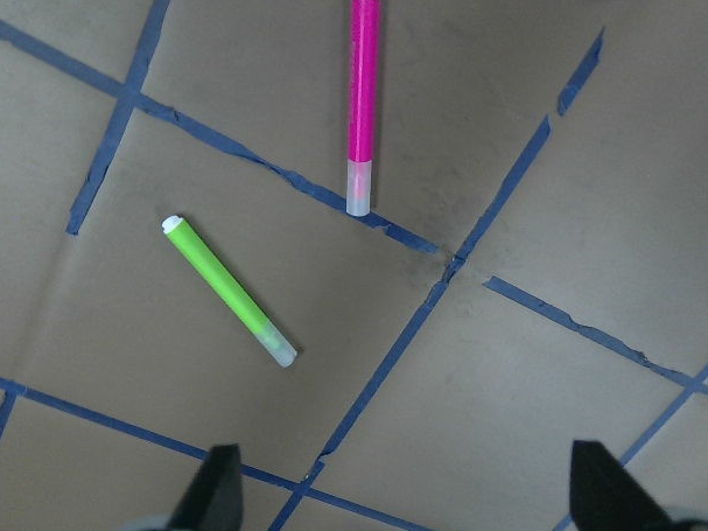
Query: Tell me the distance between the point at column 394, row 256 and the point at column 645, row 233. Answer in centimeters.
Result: It comes to 18.0cm.
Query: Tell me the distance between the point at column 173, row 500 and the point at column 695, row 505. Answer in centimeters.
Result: It comes to 47.5cm.
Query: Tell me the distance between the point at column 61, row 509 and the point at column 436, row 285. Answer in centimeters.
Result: It comes to 36.8cm.
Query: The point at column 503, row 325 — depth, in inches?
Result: Estimated at 15.9in.
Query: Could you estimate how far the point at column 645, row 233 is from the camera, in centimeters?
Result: Depth: 37.8cm.
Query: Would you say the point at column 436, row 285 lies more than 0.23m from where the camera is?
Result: yes
